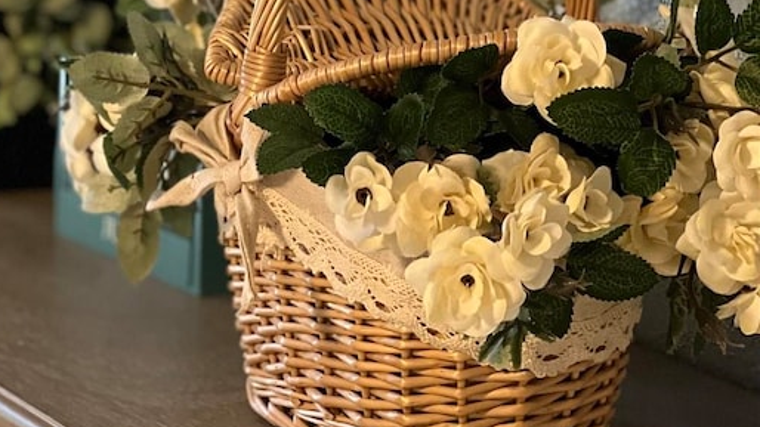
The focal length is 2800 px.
range to the artificial flower arrangement @ (155, 45) - 1.3 m
straight-line distance the wicker basket @ (300, 306) to the turquoise container @ (172, 247) - 0.3 m
viewer distance to the turquoise container @ (172, 247) - 1.5 m
